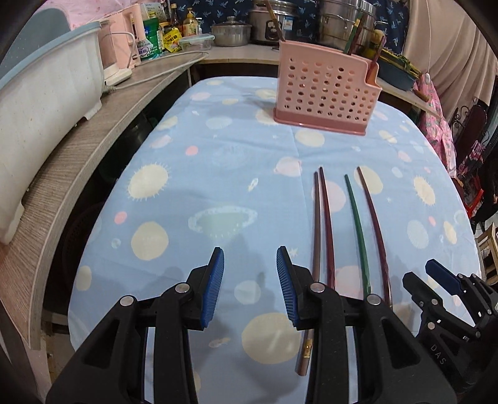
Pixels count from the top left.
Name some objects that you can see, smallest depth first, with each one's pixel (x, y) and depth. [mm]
1. brown chopstick: [304, 354]; 125 mm
2. green chopstick: [366, 286]; 159 mm
3. brown chopstick: [384, 266]; 168 mm
4. brown chopstick: [329, 251]; 183 mm
5. pink plastic basket: [319, 87]; 248 mm

